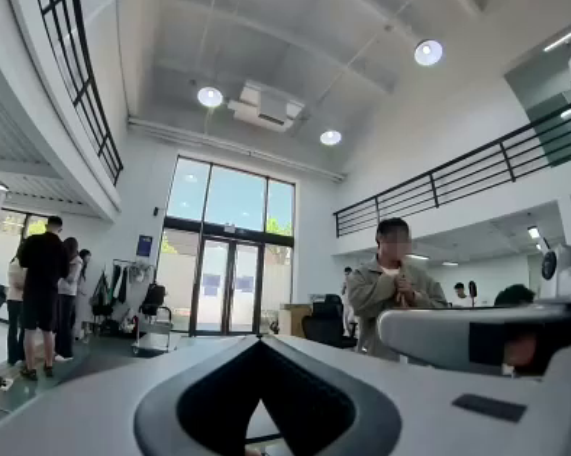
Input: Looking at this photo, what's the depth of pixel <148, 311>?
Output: Looks like 3623 mm.
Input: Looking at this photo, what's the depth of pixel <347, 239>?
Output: Looks like 6046 mm.
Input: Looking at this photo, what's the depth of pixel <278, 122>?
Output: Looks like 4427 mm.
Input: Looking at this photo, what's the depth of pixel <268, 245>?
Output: Looks like 5844 mm.
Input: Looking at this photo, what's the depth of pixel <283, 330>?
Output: Looks like 4673 mm.
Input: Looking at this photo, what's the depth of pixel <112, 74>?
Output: Looks like 2665 mm.
